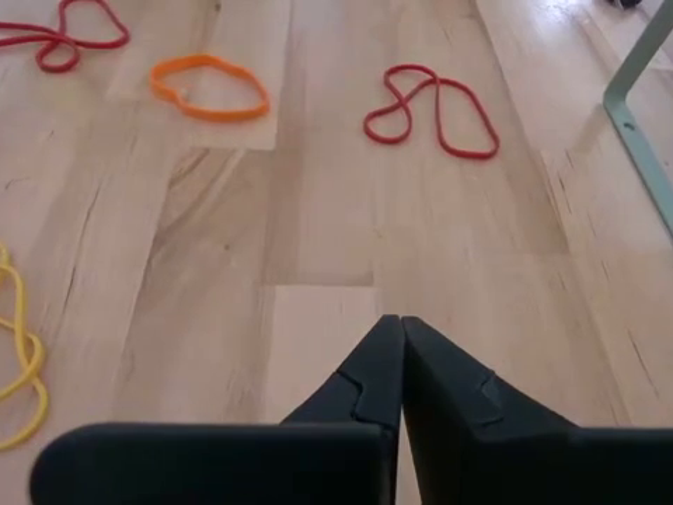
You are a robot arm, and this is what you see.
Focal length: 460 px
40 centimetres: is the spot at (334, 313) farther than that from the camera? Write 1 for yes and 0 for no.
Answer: 0
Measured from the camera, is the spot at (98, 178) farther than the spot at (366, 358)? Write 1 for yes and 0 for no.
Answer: 1
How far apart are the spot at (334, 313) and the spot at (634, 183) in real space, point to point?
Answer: 18.1 centimetres
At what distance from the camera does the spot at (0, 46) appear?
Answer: 26.4 centimetres
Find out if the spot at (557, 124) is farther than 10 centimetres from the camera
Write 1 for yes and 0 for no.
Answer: 1
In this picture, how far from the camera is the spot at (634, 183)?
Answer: 23.4 centimetres
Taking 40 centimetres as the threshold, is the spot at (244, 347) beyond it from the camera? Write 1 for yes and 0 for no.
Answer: 0
